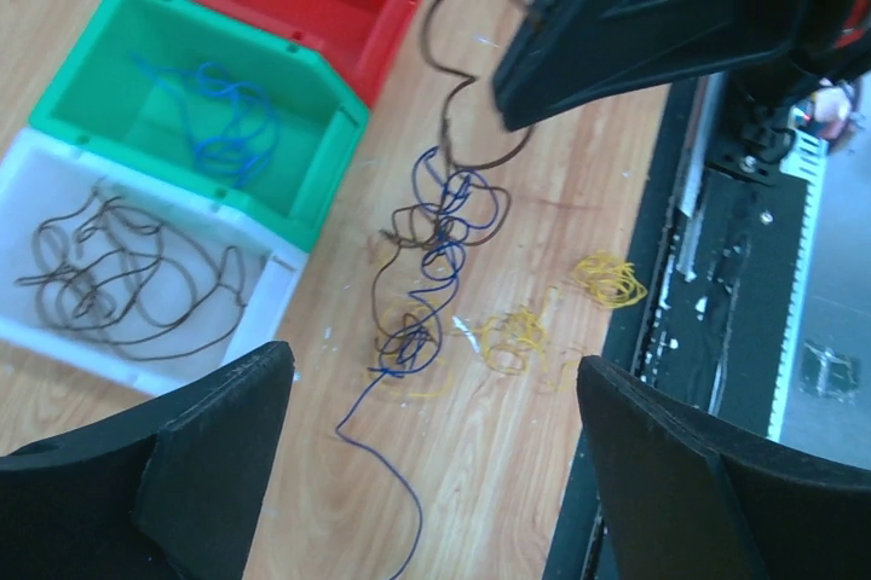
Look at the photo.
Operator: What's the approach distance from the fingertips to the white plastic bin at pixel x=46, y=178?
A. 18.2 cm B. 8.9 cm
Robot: A
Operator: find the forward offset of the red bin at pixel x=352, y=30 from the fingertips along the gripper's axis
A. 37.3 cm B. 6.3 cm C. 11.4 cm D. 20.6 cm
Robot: A
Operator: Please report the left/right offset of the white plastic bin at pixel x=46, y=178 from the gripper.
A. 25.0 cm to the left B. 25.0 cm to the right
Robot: A
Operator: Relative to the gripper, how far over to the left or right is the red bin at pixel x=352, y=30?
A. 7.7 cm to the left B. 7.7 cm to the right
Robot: A
